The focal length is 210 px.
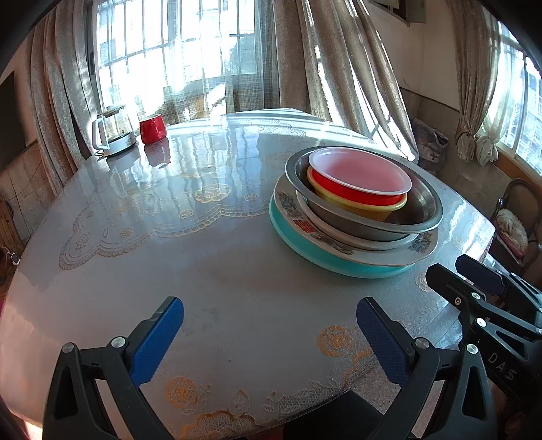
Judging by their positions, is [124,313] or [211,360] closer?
[211,360]

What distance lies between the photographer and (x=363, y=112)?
0.952 metres

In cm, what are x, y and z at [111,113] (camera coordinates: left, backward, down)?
(52.7, -45.1, -40.9)

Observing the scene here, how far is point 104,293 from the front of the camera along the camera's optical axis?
17.0cm

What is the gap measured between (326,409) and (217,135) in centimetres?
62.2

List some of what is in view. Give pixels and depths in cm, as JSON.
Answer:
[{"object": "tabletop", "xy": [203, 270], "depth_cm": 19.7}]

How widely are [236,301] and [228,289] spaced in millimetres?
15

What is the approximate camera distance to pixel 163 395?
10.8 cm

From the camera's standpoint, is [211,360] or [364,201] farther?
[364,201]

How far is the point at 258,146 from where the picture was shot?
44.8 centimetres

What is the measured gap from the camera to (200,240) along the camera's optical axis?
229 millimetres

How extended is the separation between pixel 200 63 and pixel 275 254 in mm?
1155

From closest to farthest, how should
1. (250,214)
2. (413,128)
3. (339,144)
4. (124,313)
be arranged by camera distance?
1. (124,313)
2. (250,214)
3. (339,144)
4. (413,128)

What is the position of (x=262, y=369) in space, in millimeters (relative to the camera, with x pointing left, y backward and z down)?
(5, -130, 98)

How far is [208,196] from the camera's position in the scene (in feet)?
0.967

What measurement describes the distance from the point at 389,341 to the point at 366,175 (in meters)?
0.214

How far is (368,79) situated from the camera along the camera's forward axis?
856 mm

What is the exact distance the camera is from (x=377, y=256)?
6.24 inches
